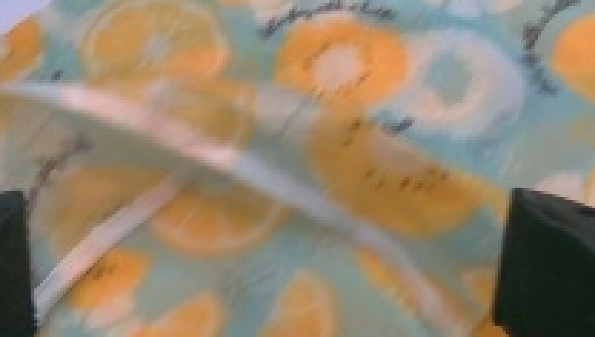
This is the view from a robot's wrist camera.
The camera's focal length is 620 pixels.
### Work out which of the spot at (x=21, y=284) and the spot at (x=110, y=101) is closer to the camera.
spot at (x=21, y=284)

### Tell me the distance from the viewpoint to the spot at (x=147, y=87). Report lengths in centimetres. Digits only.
21.7

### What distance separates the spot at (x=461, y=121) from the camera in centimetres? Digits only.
21.1

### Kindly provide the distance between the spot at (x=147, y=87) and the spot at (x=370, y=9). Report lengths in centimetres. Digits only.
8.8

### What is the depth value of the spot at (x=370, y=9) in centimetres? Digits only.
24.0

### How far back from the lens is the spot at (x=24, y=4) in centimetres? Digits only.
24.7

